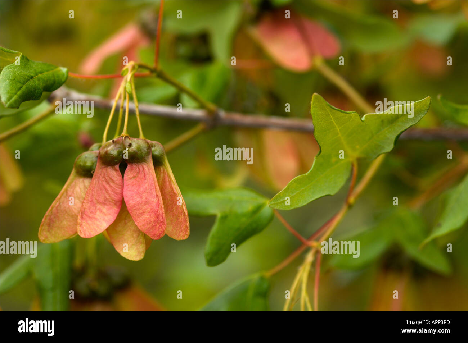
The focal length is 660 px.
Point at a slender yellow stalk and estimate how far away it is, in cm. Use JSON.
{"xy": [112, 110], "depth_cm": 13.8}
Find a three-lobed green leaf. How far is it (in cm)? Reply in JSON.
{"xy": [345, 147], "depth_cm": 15.2}
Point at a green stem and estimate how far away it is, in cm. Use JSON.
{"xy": [181, 87], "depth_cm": 16.6}
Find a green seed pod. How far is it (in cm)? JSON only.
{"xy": [112, 152], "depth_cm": 13.9}
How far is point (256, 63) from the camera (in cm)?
22.6
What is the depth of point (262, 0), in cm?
21.1
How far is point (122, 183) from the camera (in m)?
0.14
